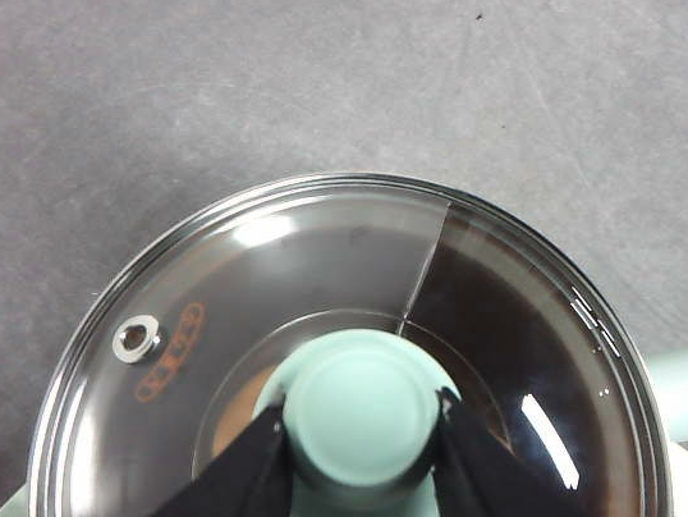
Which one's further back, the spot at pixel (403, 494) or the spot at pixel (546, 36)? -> the spot at pixel (546, 36)
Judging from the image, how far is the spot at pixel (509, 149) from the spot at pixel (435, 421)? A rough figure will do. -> 0.28 m
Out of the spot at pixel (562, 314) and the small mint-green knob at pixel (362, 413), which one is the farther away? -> the spot at pixel (562, 314)
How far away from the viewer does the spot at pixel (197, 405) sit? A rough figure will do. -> 0.16 m
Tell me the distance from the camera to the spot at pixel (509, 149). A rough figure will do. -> 0.35 m
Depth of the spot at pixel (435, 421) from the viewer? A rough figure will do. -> 0.11 m
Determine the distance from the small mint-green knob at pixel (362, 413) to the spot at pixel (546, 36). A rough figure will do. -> 0.36 m
